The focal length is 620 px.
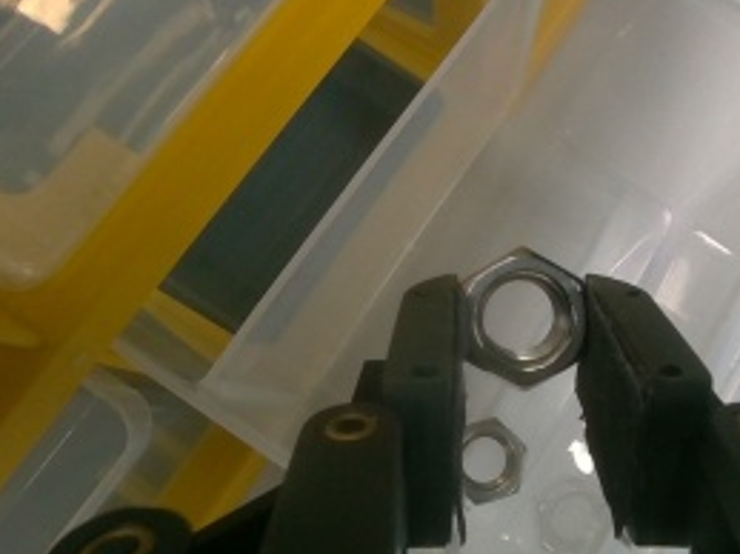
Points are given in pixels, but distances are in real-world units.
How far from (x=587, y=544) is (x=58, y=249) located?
0.552 feet

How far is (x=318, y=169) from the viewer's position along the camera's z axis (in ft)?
0.72

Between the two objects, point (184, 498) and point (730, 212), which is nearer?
point (184, 498)

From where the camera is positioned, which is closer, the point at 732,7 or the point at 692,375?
the point at 692,375

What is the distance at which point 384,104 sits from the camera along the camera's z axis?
22.2 centimetres

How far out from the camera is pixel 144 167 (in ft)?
0.33

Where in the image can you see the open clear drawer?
[655,189]

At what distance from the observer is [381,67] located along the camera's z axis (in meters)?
0.22

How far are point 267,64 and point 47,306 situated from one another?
0.05 m

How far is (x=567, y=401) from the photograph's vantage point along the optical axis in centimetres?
19.6

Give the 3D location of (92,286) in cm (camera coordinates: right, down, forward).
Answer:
(-4.0, 0.2, 9.9)

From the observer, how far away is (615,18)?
22.7 centimetres

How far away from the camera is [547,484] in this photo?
0.19 metres

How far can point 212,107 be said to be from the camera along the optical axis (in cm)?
10.4

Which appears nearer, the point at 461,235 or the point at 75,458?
the point at 75,458

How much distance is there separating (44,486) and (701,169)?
212 millimetres

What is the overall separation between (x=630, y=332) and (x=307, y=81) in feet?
0.23

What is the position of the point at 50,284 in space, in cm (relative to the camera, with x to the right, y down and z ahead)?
(-4.5, 0.1, 9.6)
